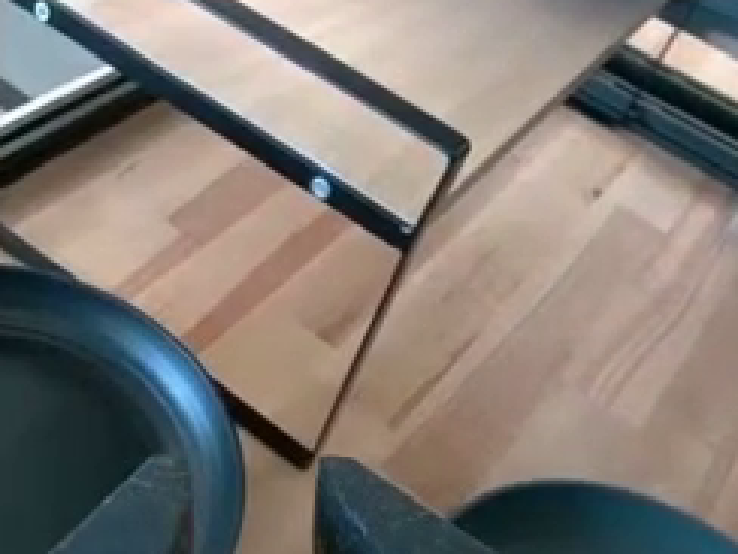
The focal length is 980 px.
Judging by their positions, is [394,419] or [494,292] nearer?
[394,419]

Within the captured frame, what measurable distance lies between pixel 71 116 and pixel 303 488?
9.75 inches

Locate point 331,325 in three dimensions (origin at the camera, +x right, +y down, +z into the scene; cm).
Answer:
(-2.0, 2.4, 49.3)

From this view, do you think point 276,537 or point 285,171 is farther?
point 276,537

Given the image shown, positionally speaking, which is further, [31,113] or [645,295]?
[645,295]

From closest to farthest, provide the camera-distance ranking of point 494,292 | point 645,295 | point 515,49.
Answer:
point 515,49 < point 494,292 < point 645,295

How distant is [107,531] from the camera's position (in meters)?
0.080

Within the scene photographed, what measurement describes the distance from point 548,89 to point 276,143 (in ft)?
0.434

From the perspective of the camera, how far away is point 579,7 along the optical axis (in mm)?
477

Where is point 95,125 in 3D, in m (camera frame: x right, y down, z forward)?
(-0.154, -0.086, 0.540)

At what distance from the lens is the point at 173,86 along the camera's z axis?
13.54 inches

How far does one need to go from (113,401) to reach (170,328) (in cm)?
6.1

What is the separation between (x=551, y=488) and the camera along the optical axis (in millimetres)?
426

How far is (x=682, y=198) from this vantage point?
685 mm

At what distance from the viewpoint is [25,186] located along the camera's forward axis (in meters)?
0.493

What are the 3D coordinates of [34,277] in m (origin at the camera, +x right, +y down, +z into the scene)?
(-0.147, -0.001, 0.416)

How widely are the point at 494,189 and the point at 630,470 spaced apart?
0.204 m

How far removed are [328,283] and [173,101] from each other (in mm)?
187

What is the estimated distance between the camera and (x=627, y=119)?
73.0 centimetres

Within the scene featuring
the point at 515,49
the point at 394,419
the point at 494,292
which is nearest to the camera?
the point at 515,49

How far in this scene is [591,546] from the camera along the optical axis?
17.02 inches

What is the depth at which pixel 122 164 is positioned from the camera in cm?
53.0

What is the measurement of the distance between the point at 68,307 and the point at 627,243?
0.354 meters
